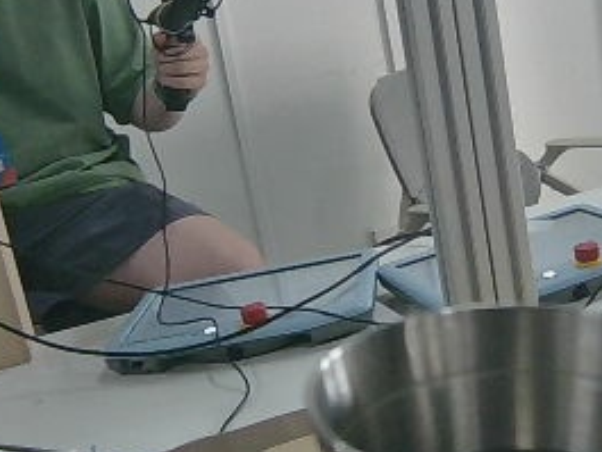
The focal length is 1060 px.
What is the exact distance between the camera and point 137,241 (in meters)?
1.563

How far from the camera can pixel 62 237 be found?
5.241ft

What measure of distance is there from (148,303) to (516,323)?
3.663ft

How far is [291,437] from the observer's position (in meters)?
0.699

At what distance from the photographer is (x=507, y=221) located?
2.346 feet

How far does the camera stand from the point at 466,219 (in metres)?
0.708

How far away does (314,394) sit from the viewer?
21.3 centimetres

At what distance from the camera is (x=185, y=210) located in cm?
160.4

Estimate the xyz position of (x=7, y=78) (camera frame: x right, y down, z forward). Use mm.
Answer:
(-438, -224, 1663)

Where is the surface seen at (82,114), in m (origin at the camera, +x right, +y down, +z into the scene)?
(-0.339, -0.176, 1.718)

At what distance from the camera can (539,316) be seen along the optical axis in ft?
0.757

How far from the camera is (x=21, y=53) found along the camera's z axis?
65.60 inches

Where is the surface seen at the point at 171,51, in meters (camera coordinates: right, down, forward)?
(-0.173, -0.238, 1.461)
